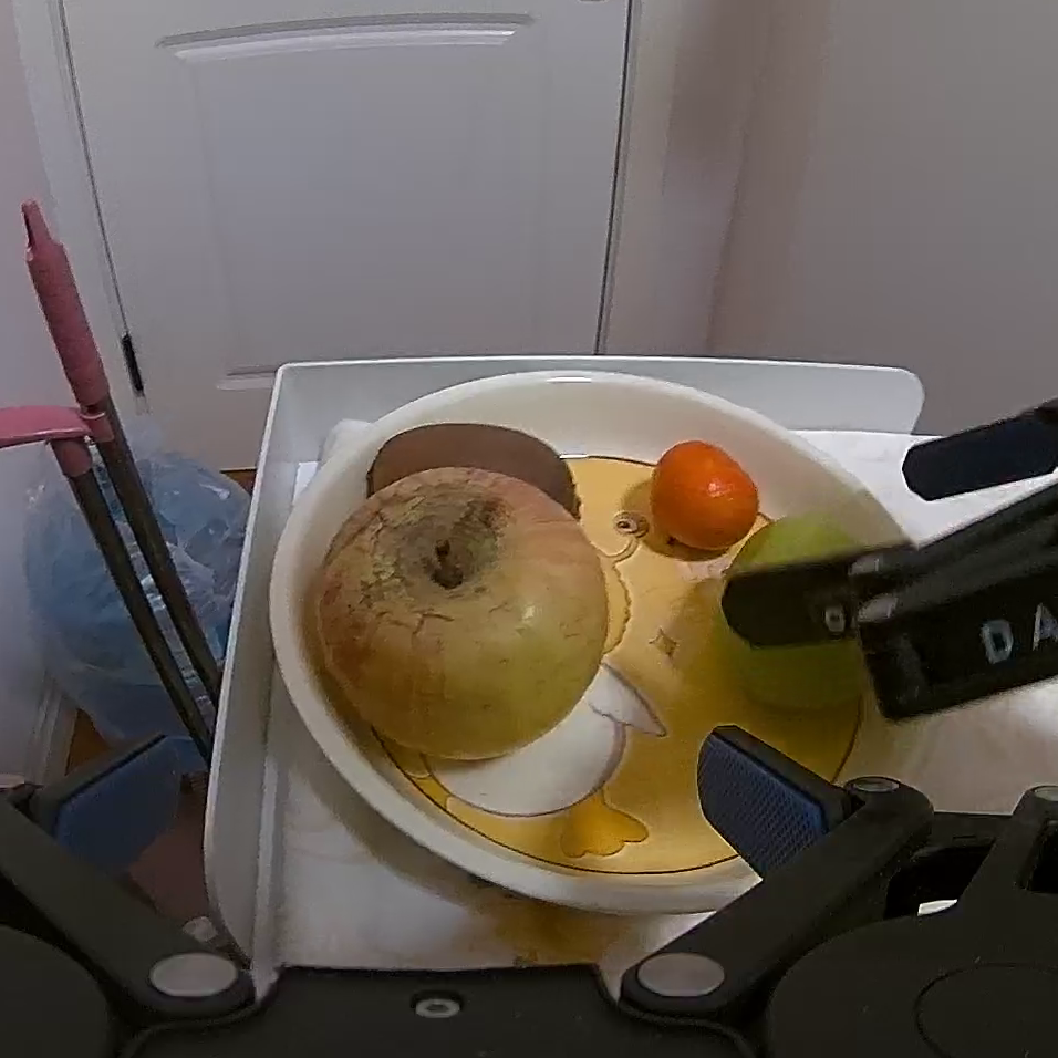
Going by the picture, should the white tray at (242, 725) be shifted right or left to make it more off-centre? left
If you ran np.flipud on the photo, which side would the white tray at (242, 725) appear on, left or right? left
